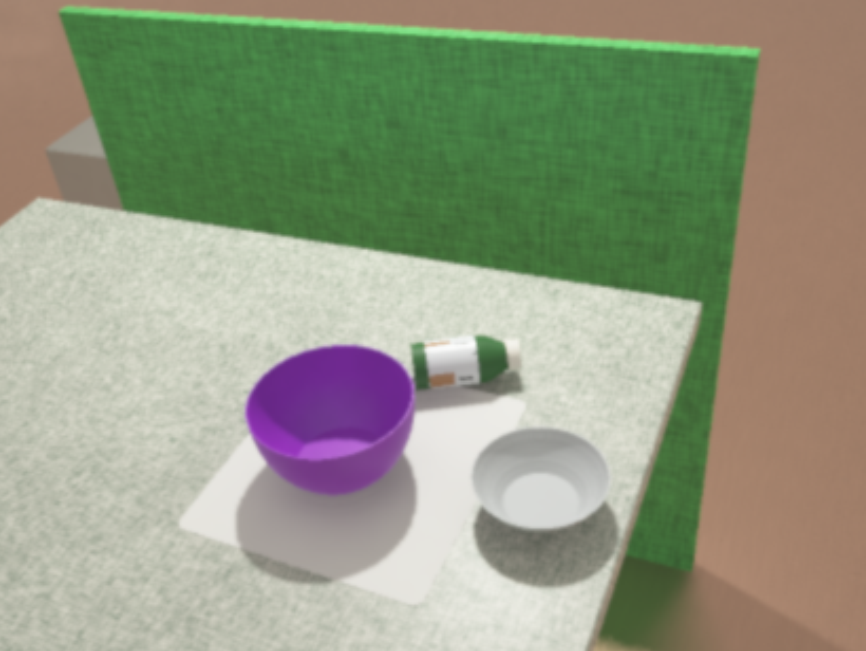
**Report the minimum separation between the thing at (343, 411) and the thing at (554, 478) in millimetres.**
Roughly 62 mm.

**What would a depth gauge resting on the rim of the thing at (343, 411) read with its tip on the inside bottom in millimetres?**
Roughly 79 mm.

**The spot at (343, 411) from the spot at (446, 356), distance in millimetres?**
Roughly 117 mm.

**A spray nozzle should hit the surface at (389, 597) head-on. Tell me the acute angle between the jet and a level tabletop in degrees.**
Roughly 89 deg.

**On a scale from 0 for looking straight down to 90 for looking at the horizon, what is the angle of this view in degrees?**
Roughly 52 deg.

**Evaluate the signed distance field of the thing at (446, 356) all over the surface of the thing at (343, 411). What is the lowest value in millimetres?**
Roughly 39 mm.

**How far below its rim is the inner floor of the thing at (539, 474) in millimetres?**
Roughly 33 mm.

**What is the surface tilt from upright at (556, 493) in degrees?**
Roughly 90 deg.

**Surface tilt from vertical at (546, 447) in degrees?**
Roughly 38 deg.

